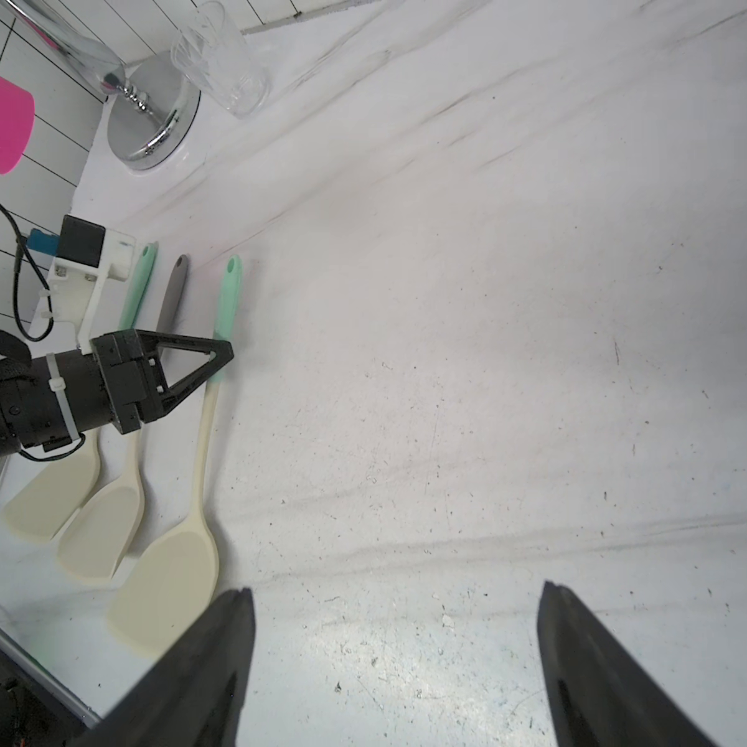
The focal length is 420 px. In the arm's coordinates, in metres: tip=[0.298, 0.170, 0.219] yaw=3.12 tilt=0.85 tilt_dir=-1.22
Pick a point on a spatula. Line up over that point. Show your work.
Spatula: pixel (165, 592)
Going straight down, the gripper lands at: (512, 550)
Error right in the picture: about -0.310 m
Error up in the picture: about -0.045 m
Picture right, in the arm's axes = (cos(yaw), sin(yaw)) = (cos(3.12), sin(3.12)) = (-1.000, 0.022)
Picture up, in the arm's axes = (-sin(yaw), cos(yaw)) = (-0.022, -1.000)
Move = error right * picture right + error up * picture up = -0.310 * (-1.000, 0.022) + (-0.045) * (-0.022, -1.000) = (0.311, 0.038) m
New position = tip + move = (0.298, 0.170) + (0.311, 0.038) = (0.609, 0.208) m
Length of the move = sqrt(0.311^2 + 0.038^2) = 0.313 m
Lined up before moving (within 0.02 m)? 0.313 >= 0.02, so no
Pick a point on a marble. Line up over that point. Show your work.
Marble: pixel (522, 395)
Going straight down, the gripper lands at: (512, 550)
Error right in the picture: about 0.015 m
Error up in the picture: about 0.095 m
Picture right, in the arm's axes = (cos(yaw), sin(yaw)) = (cos(3.12), sin(3.12)) = (-1.000, 0.022)
Picture up, in the arm's axes = (-sin(yaw), cos(yaw)) = (-0.022, -1.000)
Move = error right * picture right + error up * picture up = 0.015 * (-1.000, 0.022) + 0.095 * (-0.022, -1.000) = (-0.017, -0.095) m
New position = tip + move = (0.298, 0.170) + (-0.017, -0.095) = (0.281, 0.075) m
Length of the move = sqrt((-0.017)^2 + (-0.095)^2) = 0.097 m
Lined up before moving (within 0.02 m)? 0.097 >= 0.02, so no
